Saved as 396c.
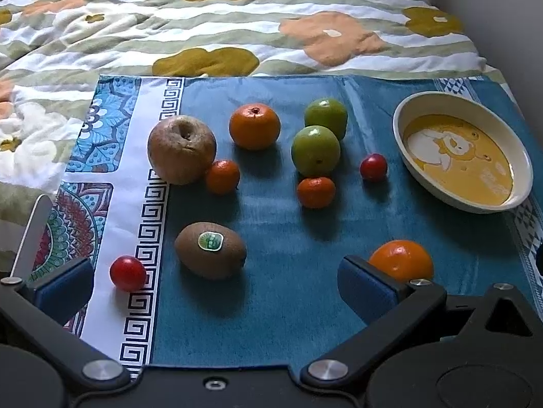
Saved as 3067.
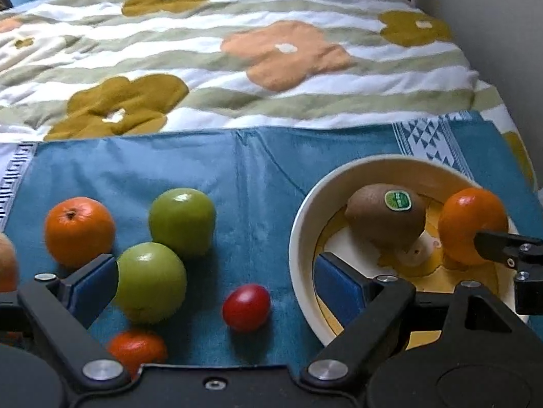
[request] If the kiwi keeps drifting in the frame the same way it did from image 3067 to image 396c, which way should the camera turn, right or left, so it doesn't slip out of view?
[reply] Left.
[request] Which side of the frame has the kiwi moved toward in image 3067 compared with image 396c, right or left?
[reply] Right.
